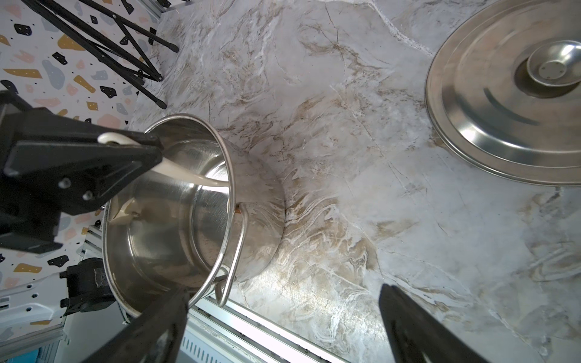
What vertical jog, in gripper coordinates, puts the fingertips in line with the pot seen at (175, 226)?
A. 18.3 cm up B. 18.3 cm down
B. 18.3 cm down
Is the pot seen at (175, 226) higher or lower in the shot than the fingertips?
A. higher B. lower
A. higher
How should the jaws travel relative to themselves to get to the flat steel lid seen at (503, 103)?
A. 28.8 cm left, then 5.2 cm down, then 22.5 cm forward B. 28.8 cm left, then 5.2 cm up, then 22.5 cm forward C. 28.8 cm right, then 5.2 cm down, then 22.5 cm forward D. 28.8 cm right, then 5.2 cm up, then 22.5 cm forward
D. 28.8 cm right, then 5.2 cm up, then 22.5 cm forward
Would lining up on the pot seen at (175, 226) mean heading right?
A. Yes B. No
B. No
